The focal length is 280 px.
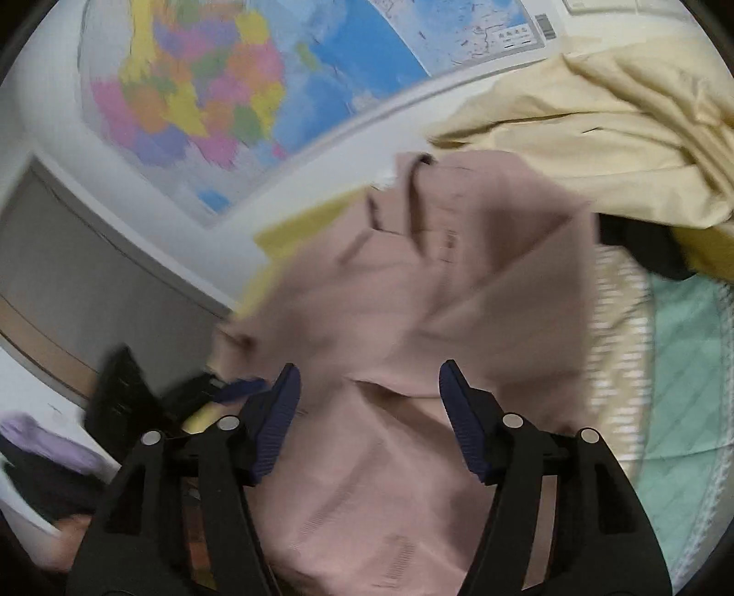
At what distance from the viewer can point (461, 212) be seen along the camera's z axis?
247 mm

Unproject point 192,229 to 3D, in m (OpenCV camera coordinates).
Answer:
(-0.607, -0.238, 0.822)

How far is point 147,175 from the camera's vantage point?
576 millimetres

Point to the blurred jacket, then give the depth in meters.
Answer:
[413,298], 0.293 meters

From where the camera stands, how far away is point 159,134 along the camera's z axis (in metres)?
0.417

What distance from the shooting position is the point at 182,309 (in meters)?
1.261

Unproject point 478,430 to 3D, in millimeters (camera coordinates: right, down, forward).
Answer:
(32, 39, 73)

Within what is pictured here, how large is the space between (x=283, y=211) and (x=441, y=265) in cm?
41.1

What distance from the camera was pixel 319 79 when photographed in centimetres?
26.8

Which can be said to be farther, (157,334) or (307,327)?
(157,334)

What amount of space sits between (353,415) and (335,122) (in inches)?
14.27

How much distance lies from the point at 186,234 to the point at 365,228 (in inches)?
33.98

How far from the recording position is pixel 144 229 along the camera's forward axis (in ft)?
3.304

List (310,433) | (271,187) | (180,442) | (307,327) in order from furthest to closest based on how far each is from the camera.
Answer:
1. (271,187)
2. (307,327)
3. (310,433)
4. (180,442)

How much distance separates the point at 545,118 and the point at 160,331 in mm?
1588

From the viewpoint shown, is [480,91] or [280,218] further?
[280,218]

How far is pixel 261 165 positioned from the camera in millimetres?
461

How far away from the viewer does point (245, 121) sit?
0.364 meters
